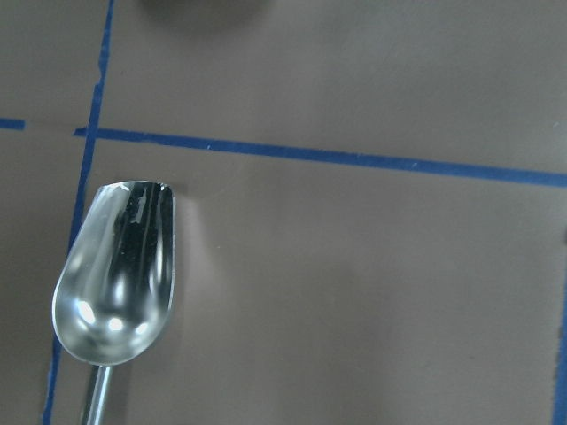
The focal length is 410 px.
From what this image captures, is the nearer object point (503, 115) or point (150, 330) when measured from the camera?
point (503, 115)

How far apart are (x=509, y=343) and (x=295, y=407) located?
0.169m

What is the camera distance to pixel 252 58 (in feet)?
1.146

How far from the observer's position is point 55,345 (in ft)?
1.198

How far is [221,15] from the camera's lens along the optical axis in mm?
357

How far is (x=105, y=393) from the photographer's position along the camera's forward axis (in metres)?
0.352

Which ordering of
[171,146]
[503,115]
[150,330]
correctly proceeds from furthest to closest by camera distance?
[171,146] > [150,330] > [503,115]

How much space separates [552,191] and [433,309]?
12.3cm

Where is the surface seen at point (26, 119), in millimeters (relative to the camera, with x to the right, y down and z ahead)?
(-245, -86, 387)

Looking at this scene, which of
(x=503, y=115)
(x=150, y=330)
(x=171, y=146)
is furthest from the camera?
(x=171, y=146)

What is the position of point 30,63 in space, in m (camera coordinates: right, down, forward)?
(-0.243, -0.142, 0.390)

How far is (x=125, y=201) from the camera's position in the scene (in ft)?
1.101

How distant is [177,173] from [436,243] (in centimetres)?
22.0

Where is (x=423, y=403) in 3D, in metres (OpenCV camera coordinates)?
(0.104, 0.144, 0.307)

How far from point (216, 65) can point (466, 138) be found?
214 millimetres

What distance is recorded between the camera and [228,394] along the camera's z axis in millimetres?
334

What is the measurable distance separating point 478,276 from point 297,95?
0.201 m

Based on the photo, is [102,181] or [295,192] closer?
[295,192]

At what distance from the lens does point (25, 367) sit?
0.369 meters

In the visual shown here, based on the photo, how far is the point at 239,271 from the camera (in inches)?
13.37

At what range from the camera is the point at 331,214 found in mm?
329

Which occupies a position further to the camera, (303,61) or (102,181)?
(102,181)

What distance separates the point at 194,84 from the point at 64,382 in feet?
0.942
